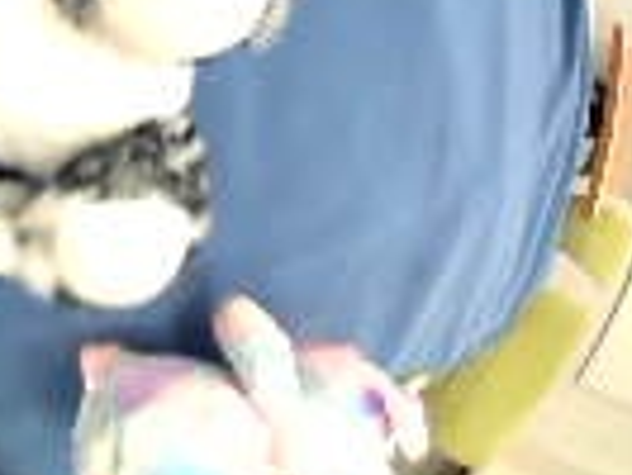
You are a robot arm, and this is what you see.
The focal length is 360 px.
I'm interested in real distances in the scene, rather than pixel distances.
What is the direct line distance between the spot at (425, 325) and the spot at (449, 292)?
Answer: The estimated distance from the spot at (449, 292) to the spot at (425, 325) is 3.3 centimeters.
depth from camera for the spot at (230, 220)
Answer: Measured from the camera, the spot at (230, 220) is 13.9 centimeters away.
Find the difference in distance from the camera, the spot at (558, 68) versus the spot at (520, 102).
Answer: The additional distance from the camera to the spot at (558, 68), beyond the spot at (520, 102), is 4.6 centimeters.
